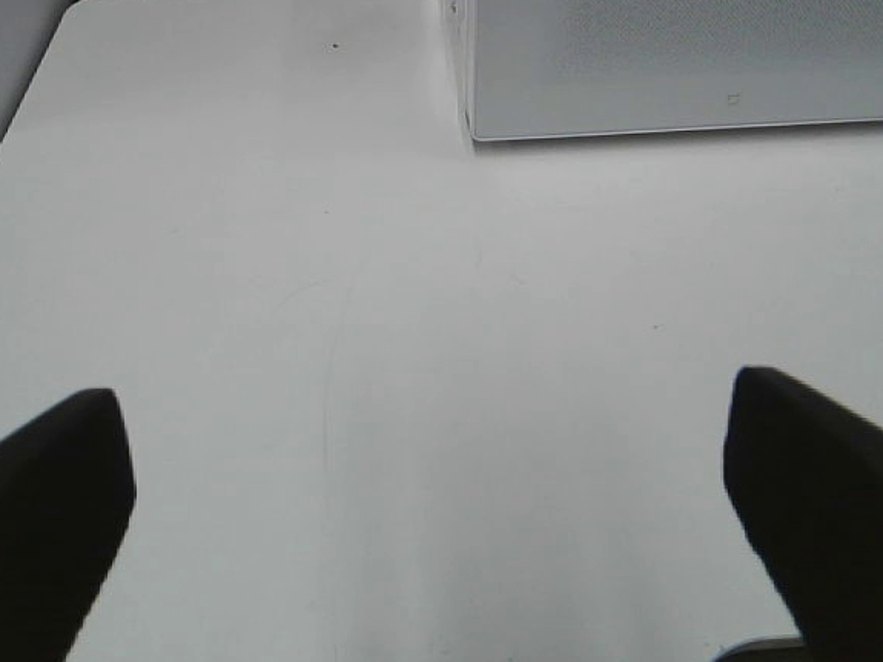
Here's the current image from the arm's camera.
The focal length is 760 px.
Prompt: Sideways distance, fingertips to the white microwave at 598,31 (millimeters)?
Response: For the fingers to line up with the white microwave at 598,31, the hand should shift 109mm right.

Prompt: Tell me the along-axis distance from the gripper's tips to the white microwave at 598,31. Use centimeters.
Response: Only counting the approach direction, the white microwave at 598,31 is forward of the fingertip plane by 38.7cm.

